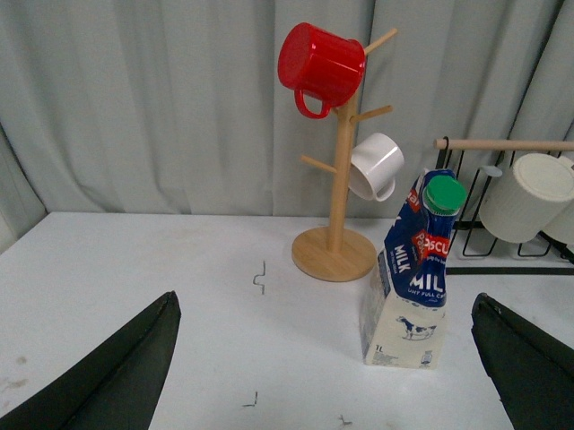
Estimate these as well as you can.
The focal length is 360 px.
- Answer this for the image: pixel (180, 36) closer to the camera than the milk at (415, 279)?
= no
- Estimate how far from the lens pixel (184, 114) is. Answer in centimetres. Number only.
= 50.2
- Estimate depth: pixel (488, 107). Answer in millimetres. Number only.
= 509
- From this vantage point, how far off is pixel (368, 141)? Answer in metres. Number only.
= 0.484
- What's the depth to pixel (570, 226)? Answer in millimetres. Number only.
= 463
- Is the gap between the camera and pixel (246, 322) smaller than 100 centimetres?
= yes
